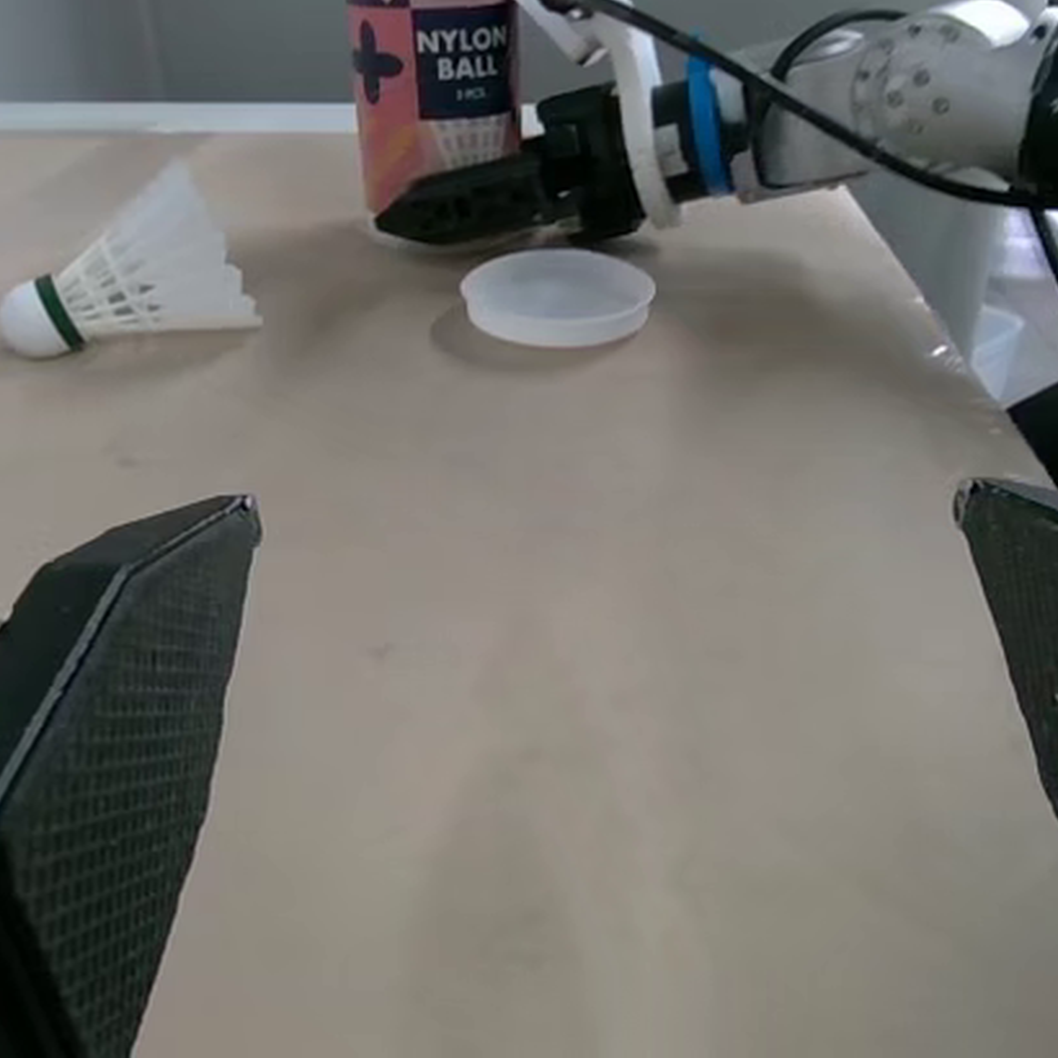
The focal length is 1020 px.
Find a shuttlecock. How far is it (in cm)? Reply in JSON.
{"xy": [156, 272], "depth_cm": 33.5}
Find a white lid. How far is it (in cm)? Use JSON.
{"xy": [545, 298], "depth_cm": 37.3}
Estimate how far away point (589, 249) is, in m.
0.440
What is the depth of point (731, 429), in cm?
29.9
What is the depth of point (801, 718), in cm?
19.5
